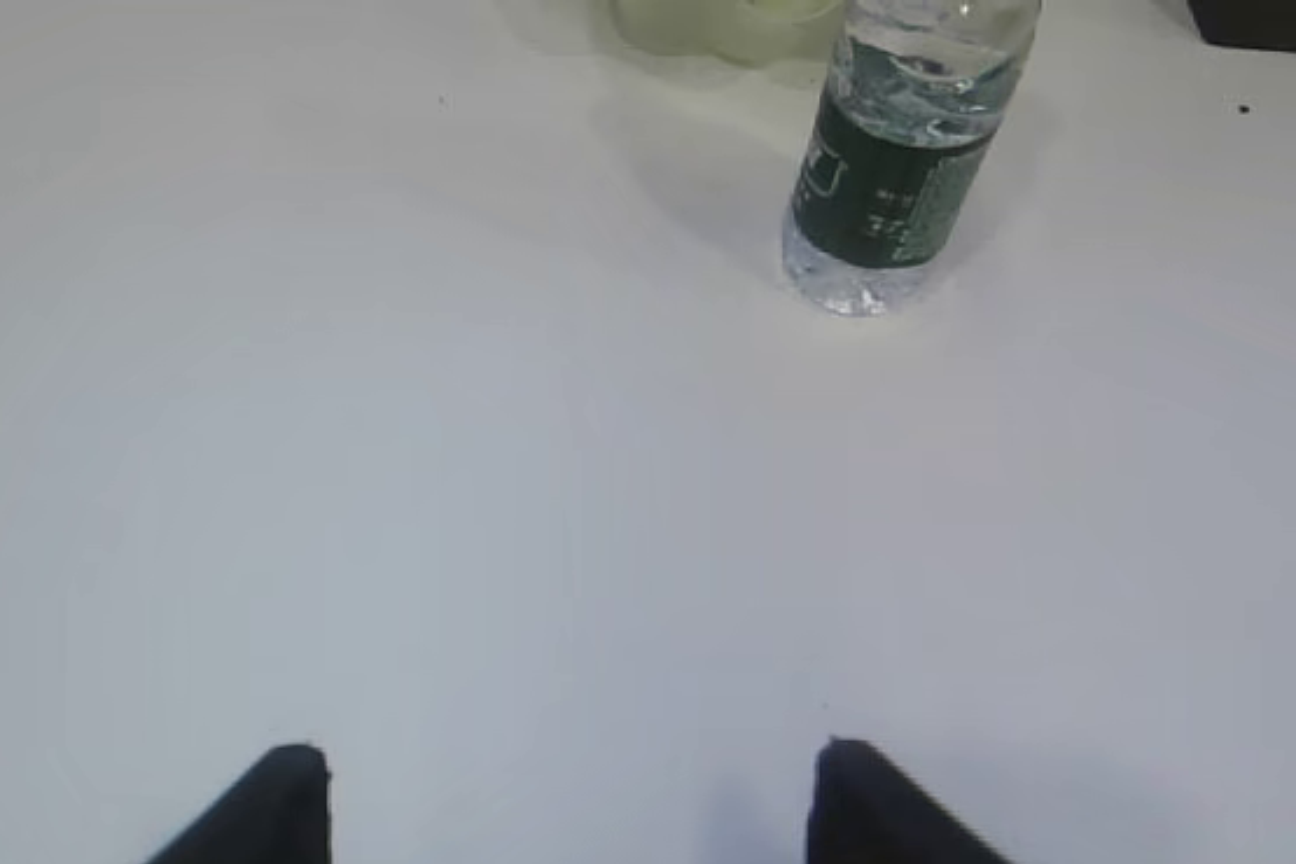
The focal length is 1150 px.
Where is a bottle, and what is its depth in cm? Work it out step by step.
Location: (925, 71)
Opposite edges: (818, 120), (977, 168)
Size in the image = √((977 - 818)² + (168 - 120)²) = 166 px
Actual size ≈ 5.4 cm
Distance = focal length × actual size / size in the image = 1150 × 5.4 / 166 = 37.4 cm
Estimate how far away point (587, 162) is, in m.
0.470
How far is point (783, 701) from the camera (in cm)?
34.9
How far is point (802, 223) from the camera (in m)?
0.414
